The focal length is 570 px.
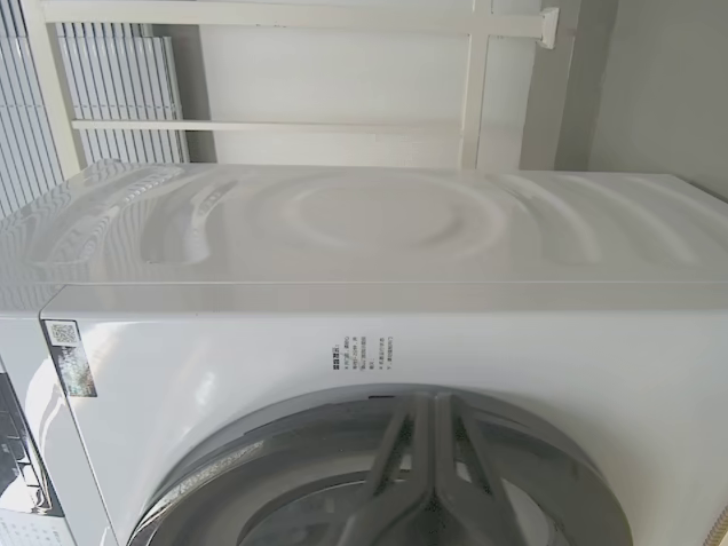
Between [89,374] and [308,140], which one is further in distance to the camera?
[308,140]

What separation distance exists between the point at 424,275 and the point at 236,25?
960mm

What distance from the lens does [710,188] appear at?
758 mm

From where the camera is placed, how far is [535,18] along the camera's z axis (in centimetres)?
121.4

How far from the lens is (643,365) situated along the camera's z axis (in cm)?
44.4

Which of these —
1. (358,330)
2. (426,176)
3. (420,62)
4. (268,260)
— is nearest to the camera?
(358,330)

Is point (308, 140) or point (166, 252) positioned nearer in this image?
point (166, 252)

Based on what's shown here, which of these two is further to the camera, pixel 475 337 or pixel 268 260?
pixel 268 260

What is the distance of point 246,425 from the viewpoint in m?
0.45

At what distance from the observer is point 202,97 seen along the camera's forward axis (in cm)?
137.0

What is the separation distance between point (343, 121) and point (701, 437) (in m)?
1.08

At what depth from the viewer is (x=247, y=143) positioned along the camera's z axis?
140.3 centimetres

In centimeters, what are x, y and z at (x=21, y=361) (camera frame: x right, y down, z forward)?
(-25.7, 6.7, 43.5)

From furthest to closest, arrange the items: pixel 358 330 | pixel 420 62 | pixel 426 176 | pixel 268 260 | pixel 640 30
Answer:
pixel 420 62
pixel 640 30
pixel 426 176
pixel 268 260
pixel 358 330

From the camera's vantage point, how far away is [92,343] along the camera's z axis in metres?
0.43

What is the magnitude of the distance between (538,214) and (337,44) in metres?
0.82

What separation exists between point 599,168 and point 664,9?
0.30 metres

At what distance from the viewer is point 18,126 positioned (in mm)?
1356

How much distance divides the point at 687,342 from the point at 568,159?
31.86 inches

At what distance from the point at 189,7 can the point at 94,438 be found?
1.01 metres

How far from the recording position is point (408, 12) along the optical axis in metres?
1.23

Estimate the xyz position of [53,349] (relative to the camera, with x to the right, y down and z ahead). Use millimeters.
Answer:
(-230, 58, 430)

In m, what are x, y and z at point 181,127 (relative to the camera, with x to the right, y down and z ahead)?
(-0.410, -0.318, 1.366)
